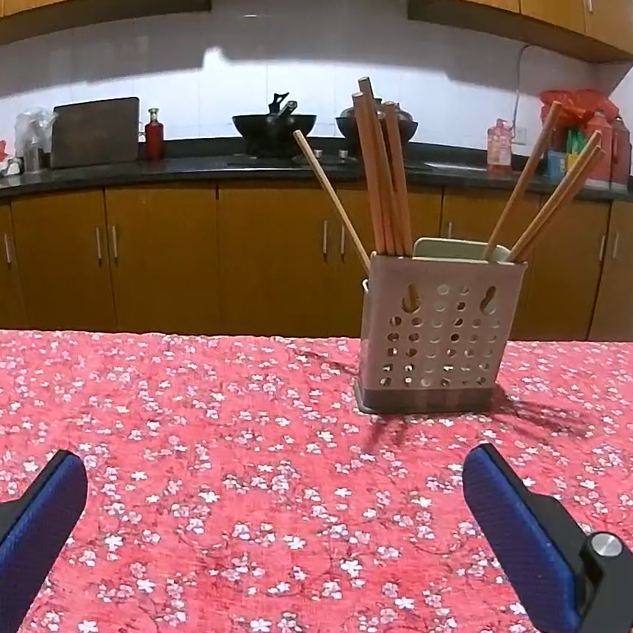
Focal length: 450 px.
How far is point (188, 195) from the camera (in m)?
1.403
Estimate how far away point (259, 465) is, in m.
0.324
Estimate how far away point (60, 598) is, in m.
0.199
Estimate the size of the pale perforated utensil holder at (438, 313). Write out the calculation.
Real span ≈ 15.6 cm
Opposite edges: (430, 413), (449, 239)
Apparent span = √((449 - 430)² + (413 - 239)²) = 175 px
